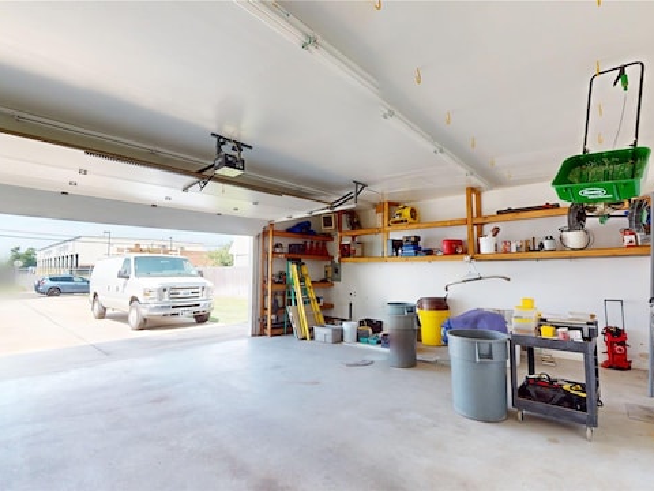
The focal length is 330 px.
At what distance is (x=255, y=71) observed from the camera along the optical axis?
2.49 meters

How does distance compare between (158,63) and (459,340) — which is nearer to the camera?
(158,63)

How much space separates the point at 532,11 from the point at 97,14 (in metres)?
2.55

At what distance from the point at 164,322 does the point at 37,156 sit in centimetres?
673

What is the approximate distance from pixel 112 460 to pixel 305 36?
319 cm

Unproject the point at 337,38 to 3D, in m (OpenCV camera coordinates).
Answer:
(0.07, -1.37, 2.17)

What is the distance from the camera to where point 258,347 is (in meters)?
6.13

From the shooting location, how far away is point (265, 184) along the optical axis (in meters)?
5.56

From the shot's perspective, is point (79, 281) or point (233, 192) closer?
point (233, 192)

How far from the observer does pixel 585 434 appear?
276 cm

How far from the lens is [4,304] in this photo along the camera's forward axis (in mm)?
11799

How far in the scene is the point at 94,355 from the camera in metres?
5.54

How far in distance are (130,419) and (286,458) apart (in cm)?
170

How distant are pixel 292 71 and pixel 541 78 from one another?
200 centimetres

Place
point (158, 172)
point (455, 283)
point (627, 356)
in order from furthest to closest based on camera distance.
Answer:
point (455, 283), point (627, 356), point (158, 172)

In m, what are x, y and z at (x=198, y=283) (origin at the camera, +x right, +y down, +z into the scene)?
(-3.22, 0.93, 8.15)

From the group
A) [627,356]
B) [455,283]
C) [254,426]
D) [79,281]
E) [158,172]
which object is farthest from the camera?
[79,281]

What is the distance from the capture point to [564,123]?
347 centimetres

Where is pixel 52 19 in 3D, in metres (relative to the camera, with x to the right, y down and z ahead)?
(-1.62, -1.33, 1.92)

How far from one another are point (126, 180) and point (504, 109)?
4.52m

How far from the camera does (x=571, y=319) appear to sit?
11.3ft

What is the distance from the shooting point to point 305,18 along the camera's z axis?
6.49 ft

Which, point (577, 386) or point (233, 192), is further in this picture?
point (233, 192)
